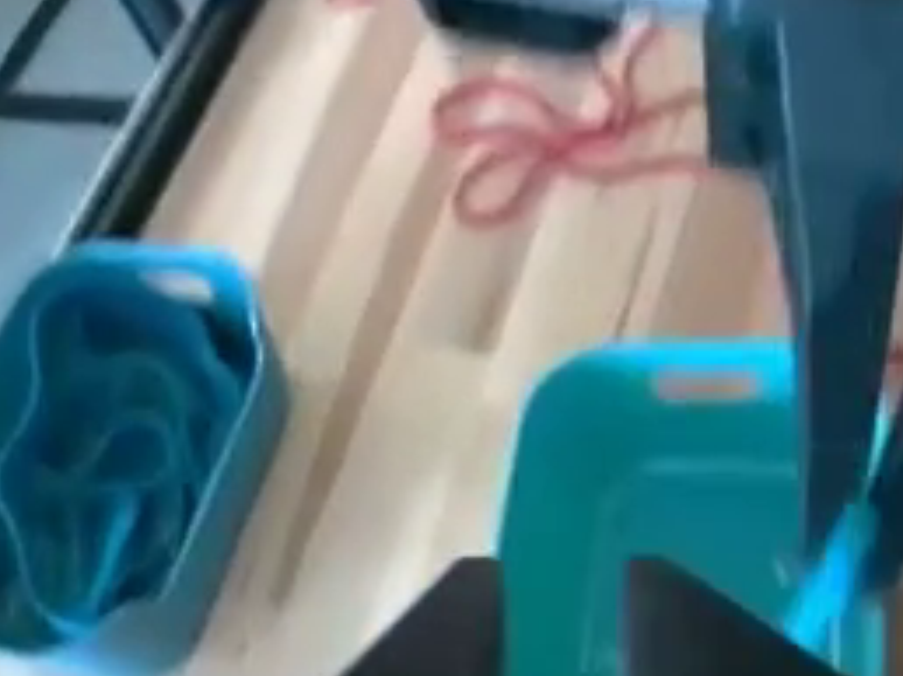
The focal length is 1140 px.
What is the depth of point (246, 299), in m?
0.402
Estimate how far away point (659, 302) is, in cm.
41.6
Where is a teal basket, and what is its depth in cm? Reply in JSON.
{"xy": [61, 541], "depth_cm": 40.4}
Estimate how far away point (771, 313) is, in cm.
40.1
